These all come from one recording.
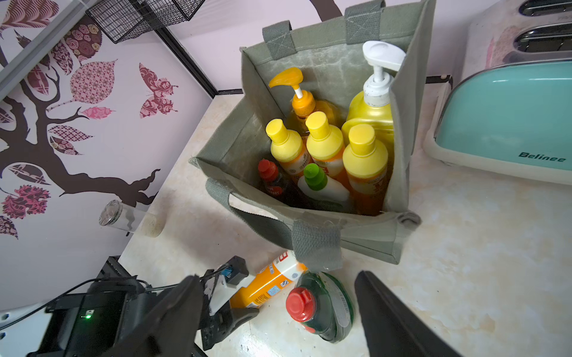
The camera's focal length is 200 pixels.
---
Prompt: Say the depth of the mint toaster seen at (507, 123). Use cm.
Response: 27.7

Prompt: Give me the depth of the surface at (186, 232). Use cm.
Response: 60.8

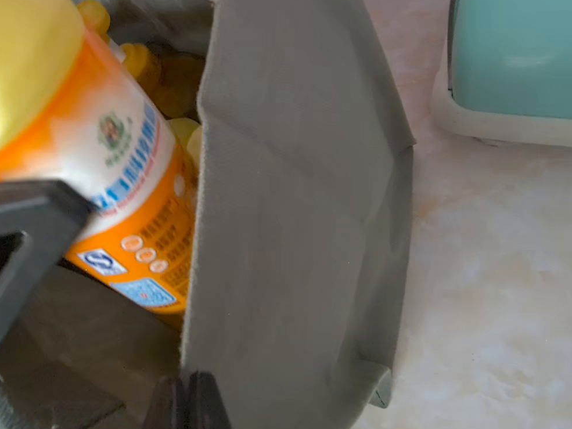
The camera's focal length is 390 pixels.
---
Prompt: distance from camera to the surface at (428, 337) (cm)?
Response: 36.0

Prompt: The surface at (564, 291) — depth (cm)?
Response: 34.5

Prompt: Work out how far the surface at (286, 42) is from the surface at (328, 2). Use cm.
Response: 4.2

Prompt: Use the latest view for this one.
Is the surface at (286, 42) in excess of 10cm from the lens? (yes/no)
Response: yes

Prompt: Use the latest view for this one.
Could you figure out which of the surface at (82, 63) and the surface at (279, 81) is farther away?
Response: surface at (279, 81)

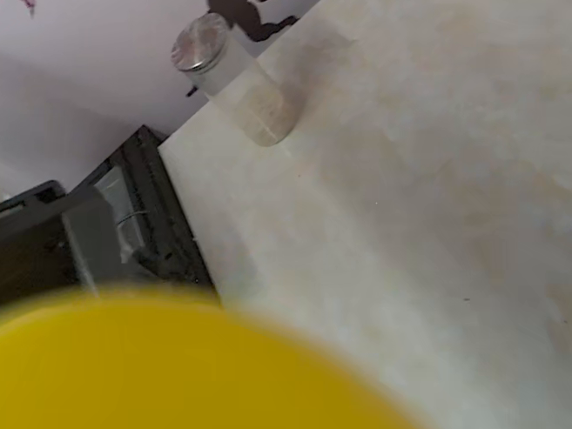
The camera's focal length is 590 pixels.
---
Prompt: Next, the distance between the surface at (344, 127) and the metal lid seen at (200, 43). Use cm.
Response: 17.8

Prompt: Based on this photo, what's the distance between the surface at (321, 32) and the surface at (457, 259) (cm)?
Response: 32.1

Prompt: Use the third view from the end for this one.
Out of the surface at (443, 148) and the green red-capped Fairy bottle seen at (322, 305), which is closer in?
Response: green red-capped Fairy bottle seen at (322, 305)

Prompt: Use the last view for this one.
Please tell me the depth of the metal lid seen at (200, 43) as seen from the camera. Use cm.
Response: 60.2

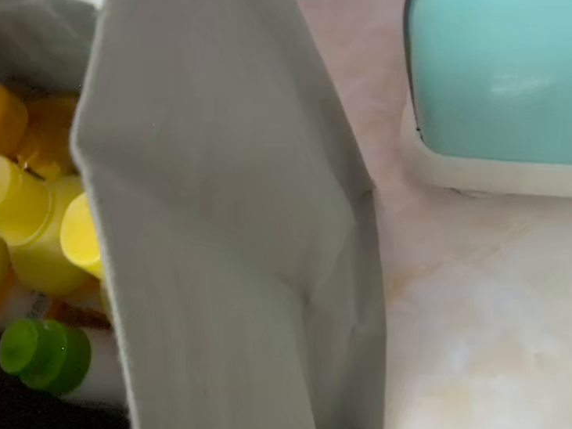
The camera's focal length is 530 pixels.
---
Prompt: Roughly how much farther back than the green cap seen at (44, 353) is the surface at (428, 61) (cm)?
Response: 7.6

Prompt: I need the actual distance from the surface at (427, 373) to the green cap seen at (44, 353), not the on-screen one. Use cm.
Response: 24.0

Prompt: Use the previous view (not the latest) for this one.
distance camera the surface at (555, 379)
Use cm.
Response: 49.2

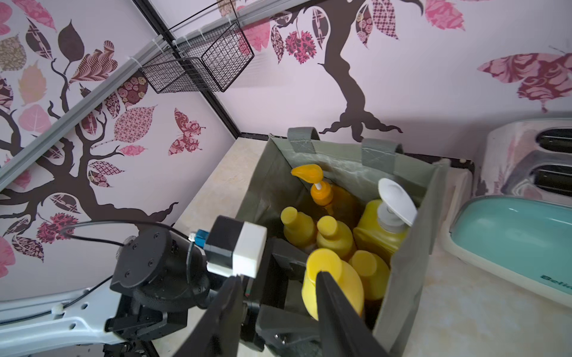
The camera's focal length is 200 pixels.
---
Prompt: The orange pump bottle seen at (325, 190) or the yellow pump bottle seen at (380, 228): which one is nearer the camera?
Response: yellow pump bottle

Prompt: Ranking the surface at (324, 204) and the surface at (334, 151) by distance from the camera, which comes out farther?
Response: surface at (324, 204)

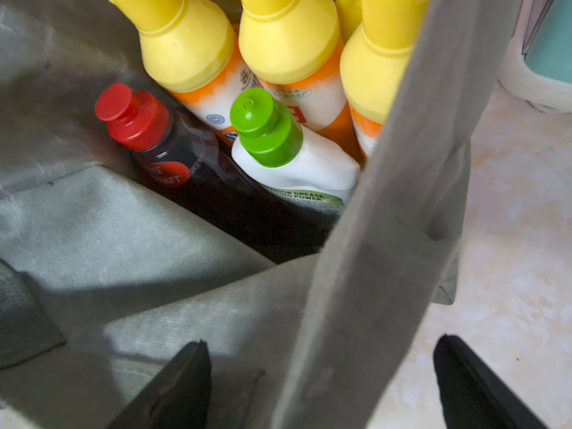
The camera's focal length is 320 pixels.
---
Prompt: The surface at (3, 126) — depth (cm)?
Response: 15.9

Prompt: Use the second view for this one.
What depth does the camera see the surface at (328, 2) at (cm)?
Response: 17.1

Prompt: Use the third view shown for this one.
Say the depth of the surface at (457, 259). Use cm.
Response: 55.4

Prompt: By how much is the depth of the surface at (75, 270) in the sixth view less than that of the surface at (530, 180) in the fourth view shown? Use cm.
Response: 19.3

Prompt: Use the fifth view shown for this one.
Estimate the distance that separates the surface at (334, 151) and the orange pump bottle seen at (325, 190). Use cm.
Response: 7.4

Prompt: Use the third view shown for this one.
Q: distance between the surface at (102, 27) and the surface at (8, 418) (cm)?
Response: 71.7

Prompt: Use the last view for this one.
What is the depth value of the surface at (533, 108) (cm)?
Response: 28.2

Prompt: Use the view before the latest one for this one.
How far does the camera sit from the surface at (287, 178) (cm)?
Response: 37.1

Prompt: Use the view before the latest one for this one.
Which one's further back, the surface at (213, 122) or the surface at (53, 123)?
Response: surface at (213, 122)

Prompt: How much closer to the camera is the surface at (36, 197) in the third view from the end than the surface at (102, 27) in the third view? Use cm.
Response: 50.0

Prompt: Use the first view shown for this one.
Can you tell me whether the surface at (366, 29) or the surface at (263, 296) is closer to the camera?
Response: surface at (366, 29)

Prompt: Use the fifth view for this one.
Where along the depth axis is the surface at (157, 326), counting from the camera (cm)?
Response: 23.8

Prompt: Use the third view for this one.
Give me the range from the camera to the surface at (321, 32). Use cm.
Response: 74.4

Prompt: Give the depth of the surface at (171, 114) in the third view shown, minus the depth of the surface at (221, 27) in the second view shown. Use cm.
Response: 73.5

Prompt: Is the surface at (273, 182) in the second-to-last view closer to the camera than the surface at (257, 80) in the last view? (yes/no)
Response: no

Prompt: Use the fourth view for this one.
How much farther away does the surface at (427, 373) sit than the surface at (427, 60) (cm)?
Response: 6.0

